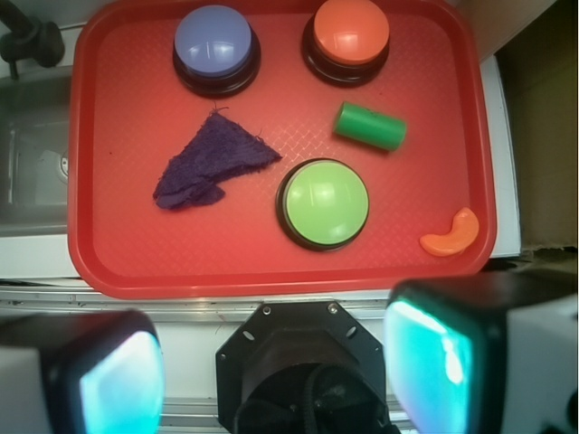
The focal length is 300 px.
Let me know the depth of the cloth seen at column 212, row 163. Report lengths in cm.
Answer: About 27.6 centimetres.
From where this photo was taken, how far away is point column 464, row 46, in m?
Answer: 0.291 metres or so.
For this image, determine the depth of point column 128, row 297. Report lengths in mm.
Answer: Around 268 millimetres.
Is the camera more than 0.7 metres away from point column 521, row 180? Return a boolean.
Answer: False
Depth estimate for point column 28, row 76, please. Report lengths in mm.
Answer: That's 291 millimetres.
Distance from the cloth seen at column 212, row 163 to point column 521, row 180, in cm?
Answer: 32.8 centimetres or so.
